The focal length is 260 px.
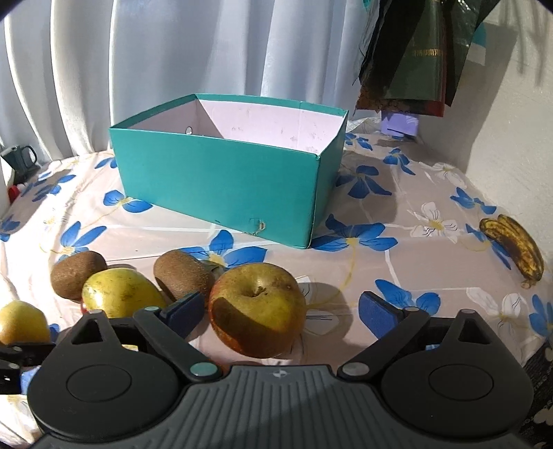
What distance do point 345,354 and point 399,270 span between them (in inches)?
4.68

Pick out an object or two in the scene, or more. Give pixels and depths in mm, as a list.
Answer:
- floral-clothed bench (397,276): 251 mm
- teal box (227,165): 239 mm
- red-yellow apple (257,309): 155 mm

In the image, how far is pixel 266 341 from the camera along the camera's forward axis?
5.98 inches

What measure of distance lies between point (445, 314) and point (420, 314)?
184 millimetres

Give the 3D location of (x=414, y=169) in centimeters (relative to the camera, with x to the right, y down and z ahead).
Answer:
(27.2, -12.9, 46.0)

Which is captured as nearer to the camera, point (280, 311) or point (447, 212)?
point (280, 311)

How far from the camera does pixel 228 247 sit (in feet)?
0.895

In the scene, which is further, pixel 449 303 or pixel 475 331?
pixel 449 303

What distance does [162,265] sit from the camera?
0.669 feet

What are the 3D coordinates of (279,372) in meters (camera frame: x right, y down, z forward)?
(0.000, 0.034, 0.055)

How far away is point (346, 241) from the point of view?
0.941 feet

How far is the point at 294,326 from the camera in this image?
0.523 feet

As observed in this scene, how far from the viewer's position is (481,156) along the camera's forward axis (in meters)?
0.409

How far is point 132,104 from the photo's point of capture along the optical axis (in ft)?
1.436

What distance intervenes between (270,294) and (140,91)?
1.698 ft

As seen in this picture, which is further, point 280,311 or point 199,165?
point 199,165

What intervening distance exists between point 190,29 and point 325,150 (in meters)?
0.440

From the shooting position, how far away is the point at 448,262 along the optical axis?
268 millimetres
